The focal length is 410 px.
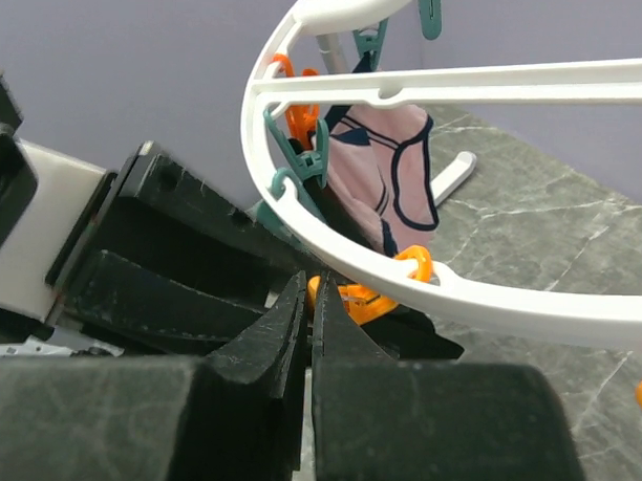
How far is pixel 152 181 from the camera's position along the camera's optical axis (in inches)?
6.02

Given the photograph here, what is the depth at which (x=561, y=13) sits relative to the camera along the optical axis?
51.6cm

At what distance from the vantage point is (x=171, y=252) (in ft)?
0.54

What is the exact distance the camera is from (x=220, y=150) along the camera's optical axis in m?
0.74

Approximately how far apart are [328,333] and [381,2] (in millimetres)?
199

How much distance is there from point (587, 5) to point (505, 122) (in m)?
0.24

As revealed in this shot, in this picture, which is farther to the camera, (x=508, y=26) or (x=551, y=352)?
(x=508, y=26)

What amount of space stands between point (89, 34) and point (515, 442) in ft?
2.26

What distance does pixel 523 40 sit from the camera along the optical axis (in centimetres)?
58.9

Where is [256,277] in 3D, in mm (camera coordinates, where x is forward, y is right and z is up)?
(185, -29, -16)

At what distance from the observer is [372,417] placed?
0.102ft

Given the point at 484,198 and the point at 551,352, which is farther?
the point at 484,198

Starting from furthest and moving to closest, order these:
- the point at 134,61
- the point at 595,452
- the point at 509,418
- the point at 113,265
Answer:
the point at 134,61
the point at 595,452
the point at 113,265
the point at 509,418

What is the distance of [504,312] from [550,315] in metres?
0.01

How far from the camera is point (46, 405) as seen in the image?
32 millimetres

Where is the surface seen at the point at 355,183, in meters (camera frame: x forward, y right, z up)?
(0.237, 0.020, 0.033)

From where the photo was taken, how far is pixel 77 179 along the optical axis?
15.3 cm

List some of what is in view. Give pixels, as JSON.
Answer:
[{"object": "smaller garment", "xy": [382, 178]}]
